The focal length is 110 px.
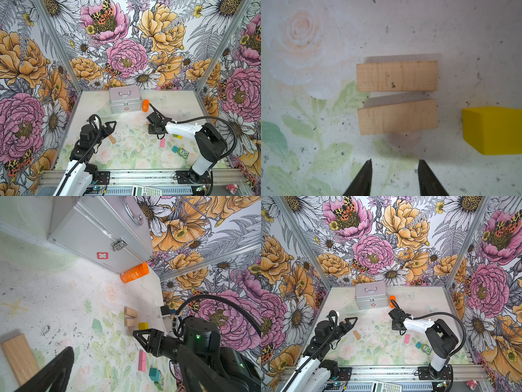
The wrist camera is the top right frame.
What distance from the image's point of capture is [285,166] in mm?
140

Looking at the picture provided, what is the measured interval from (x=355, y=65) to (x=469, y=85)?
0.117 m

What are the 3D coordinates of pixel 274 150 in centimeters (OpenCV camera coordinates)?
(-14.9, 6.2, 14.1)

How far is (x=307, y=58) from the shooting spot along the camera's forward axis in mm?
130

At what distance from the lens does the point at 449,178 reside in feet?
0.358

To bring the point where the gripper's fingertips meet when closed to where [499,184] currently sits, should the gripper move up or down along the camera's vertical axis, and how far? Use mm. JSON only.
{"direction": "down", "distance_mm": 26}

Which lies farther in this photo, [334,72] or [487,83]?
[334,72]

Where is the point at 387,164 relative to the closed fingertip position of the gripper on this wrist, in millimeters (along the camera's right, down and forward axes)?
(-6, 15, 27)

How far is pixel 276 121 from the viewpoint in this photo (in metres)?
0.139

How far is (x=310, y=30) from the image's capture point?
0.421 feet

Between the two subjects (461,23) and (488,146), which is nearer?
(488,146)

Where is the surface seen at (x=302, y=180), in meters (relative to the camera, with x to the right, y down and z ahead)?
(-0.112, 0.098, 0.137)

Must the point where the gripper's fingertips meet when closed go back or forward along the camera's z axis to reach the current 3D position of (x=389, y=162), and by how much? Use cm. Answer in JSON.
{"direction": "forward", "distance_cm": 2.7}

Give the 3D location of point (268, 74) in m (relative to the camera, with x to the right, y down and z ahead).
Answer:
(-0.147, -0.026, 0.139)

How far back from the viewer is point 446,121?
0.108 m

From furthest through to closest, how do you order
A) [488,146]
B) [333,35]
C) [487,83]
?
[333,35]
[487,83]
[488,146]

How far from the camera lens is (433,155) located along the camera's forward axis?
0.365 ft

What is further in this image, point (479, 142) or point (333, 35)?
point (333, 35)

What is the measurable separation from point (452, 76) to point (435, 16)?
0.186 feet

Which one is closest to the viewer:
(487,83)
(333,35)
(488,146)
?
(488,146)

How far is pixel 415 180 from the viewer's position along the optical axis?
11.5 centimetres

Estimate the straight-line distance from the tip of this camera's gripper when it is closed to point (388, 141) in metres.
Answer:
0.029

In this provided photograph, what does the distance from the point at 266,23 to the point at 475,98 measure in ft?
0.798

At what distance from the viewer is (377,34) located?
0.384ft

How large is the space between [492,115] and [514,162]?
71 millimetres

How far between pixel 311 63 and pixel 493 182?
227mm

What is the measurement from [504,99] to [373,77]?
0.410 feet
